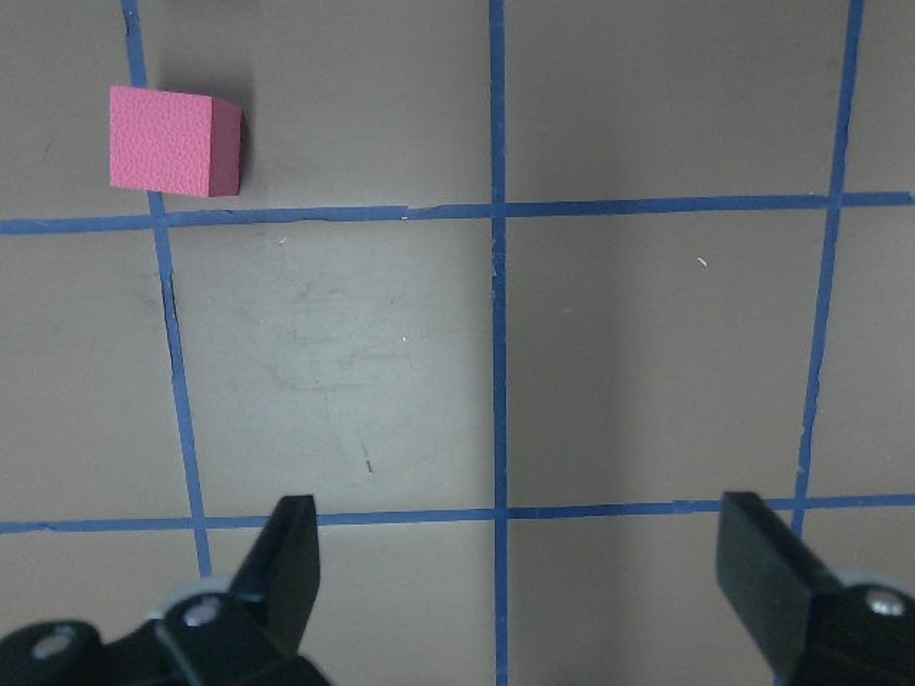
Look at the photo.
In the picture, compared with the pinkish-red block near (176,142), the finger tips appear lower.
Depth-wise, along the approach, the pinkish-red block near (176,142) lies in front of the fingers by 26.7 centimeters.
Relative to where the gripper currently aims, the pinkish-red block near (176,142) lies 19.4 centimeters left and 10.6 centimeters up.
